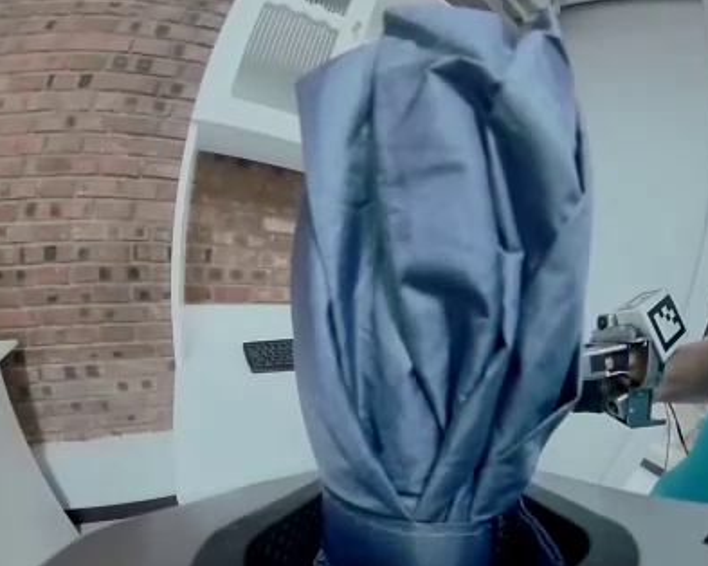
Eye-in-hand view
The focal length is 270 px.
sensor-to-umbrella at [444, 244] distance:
5.8 cm.
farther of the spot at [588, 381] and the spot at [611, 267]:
The spot at [611, 267].
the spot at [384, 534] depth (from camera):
5.1 cm.
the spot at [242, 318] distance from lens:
82.7 cm.
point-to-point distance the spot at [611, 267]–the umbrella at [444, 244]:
131.1 cm.
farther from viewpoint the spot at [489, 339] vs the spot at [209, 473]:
The spot at [209, 473].
